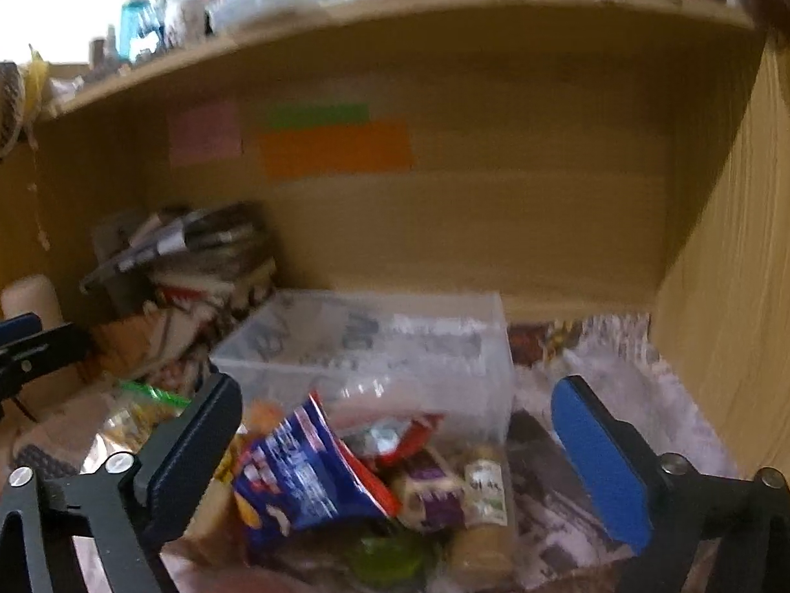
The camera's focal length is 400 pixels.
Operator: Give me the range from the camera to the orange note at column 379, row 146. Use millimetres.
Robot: roughly 462 millimetres
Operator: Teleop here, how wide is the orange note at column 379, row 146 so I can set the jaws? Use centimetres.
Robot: roughly 6.3 centimetres
